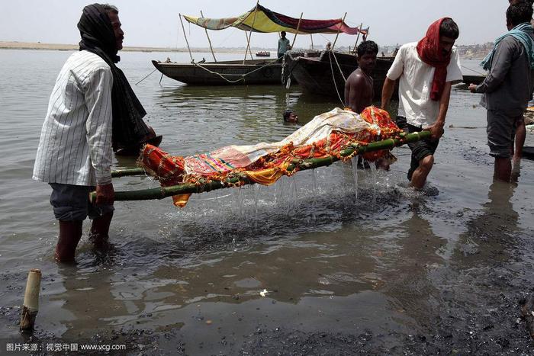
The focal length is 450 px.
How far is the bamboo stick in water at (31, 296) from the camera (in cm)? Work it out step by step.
Edge pixels: (36, 268), (26, 332)
Physical size ≈ 36.2 cm
Size in pixels = √((36 - 26)² + (332 - 268)²) = 65 px
Depth = focal length · physical size / size in pixels = 450 · 36.2 / 65 = 250.6 cm
